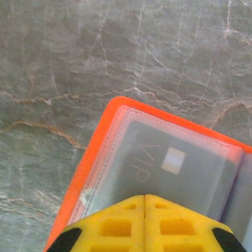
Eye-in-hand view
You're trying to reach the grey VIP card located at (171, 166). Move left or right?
right
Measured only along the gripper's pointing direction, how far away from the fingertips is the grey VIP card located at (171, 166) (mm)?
15 millimeters
